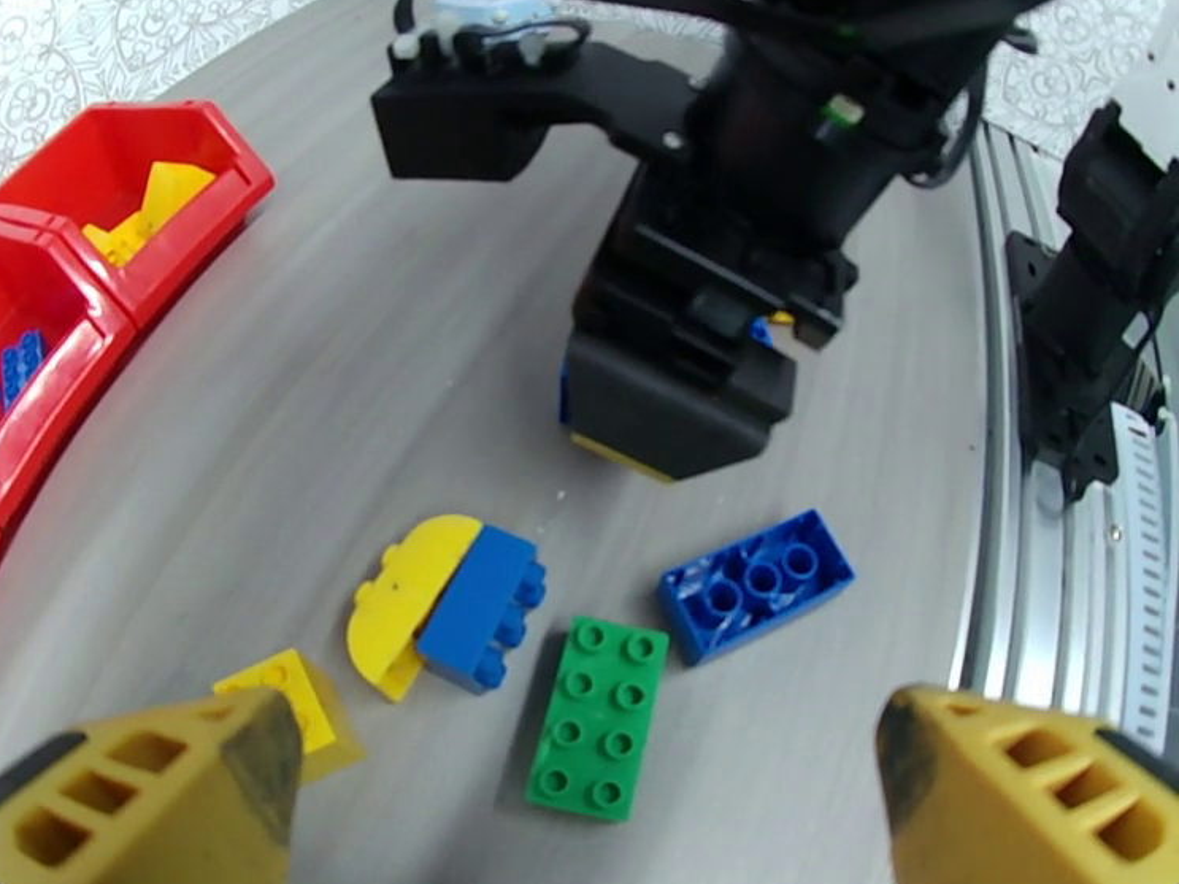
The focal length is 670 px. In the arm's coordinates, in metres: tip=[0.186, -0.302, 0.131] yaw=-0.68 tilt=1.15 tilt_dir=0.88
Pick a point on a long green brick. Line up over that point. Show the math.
Long green brick: at (586, 767)
Where the gripper would land: (570, 800)
Error right in the image: about 0.004 m
Error up in the image: about 0.011 m
Image right, in the arm's axes = (cos(yaw), sin(yaw)) = (cos(-0.68), sin(-0.68)) = (0.778, -0.629)
Image up, in the arm's axes = (-sin(yaw), cos(yaw)) = (0.629, 0.778)
Move = error right * image right + error up * image up = 0.004 * (0.778, -0.629) + 0.011 * (0.629, 0.778) = (0.010, 0.006) m
Target = tip + move = (0.186, -0.302) + (0.010, 0.006) = (0.196, -0.296) m
Distance to move = sqrt(0.010^2 + 0.006^2) = 0.012 m
Lined up before the move (within 0.02 m)? 0.012 < 0.02, so yes
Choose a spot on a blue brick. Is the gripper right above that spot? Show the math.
Blue brick: at (735, 594)
Where the gripper would land: (570, 800)
Error right in the image: about 0.055 m
Error up in the image: about 0.067 m
Image right, in the arm's axes = (cos(yaw), sin(yaw)) = (cos(-0.68), sin(-0.68)) = (0.778, -0.629)
Image up, in the arm's axes = (-sin(yaw), cos(yaw)) = (0.629, 0.778)
Move = error right * image right + error up * image up = 0.055 * (0.778, -0.629) + 0.067 * (0.629, 0.778) = (0.085, 0.018) m
Target = tip + move = (0.186, -0.302) + (0.085, 0.018) = (0.271, -0.284) m
Distance to move = sqrt(0.085^2 + 0.018^2) = 0.087 m
Lined up (within 0.02 m)? 0.087 >= 0.02, so no
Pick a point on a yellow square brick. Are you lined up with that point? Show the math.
Yellow square brick: at (330, 745)
Where the gripper would land: (570, 800)
Error right in the image: about -0.070 m
Error up in the image: about 0.010 m
Image right, in the arm's axes = (cos(yaw), sin(yaw)) = (cos(-0.68), sin(-0.68)) = (0.778, -0.629)
Image up, in the arm's axes = (-sin(yaw), cos(yaw)) = (0.629, 0.778)
Move = error right * image right + error up * image up = -0.070 * (0.778, -0.629) + 0.010 * (0.629, 0.778) = (-0.048, 0.052) m
Target = tip + move = (0.186, -0.302) + (-0.048, 0.052) = (0.138, -0.250) m
Distance to move = sqrt((-0.048)^2 + 0.052^2) = 0.071 m
Lined up (within 0.02 m)? 0.071 >= 0.02, so no
